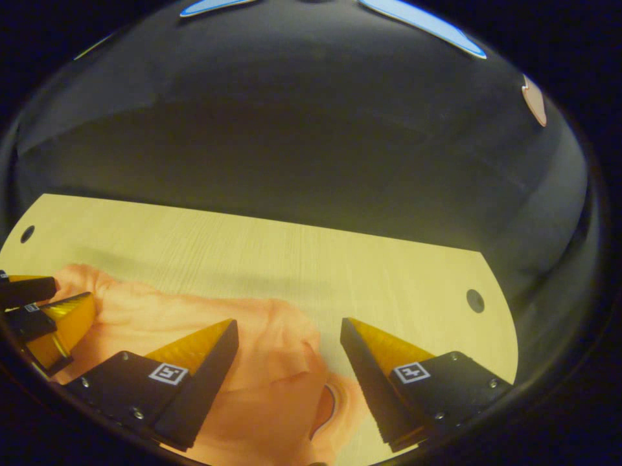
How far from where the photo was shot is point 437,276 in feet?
0.964

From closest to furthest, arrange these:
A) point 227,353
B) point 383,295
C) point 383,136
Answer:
point 227,353 → point 383,136 → point 383,295

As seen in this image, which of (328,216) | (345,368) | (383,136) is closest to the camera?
(345,368)

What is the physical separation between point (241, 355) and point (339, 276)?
155 millimetres

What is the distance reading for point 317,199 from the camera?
0.277 metres

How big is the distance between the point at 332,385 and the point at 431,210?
0.306m

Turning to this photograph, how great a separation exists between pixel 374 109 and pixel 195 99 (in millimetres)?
194

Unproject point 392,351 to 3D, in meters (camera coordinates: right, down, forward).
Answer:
(0.048, 0.074, 0.093)

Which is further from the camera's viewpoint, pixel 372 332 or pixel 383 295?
pixel 383 295

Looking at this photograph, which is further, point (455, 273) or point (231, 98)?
point (455, 273)

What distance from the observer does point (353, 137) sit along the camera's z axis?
0.210m

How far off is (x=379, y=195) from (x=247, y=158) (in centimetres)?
18.1

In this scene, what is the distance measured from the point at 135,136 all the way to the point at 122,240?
0.536 feet

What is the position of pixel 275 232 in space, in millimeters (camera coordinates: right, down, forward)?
(-50, -1, 287)

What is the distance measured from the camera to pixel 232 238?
258mm

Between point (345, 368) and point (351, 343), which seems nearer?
point (351, 343)

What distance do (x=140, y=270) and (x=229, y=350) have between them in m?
0.158

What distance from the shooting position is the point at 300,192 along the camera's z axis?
10.52 inches

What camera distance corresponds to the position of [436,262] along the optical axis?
0.323 metres

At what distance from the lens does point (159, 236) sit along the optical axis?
0.734 ft

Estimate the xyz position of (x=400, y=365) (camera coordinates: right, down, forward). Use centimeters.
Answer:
(4.6, 7.2, 7.5)

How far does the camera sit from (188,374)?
56mm

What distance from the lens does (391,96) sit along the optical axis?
167 millimetres
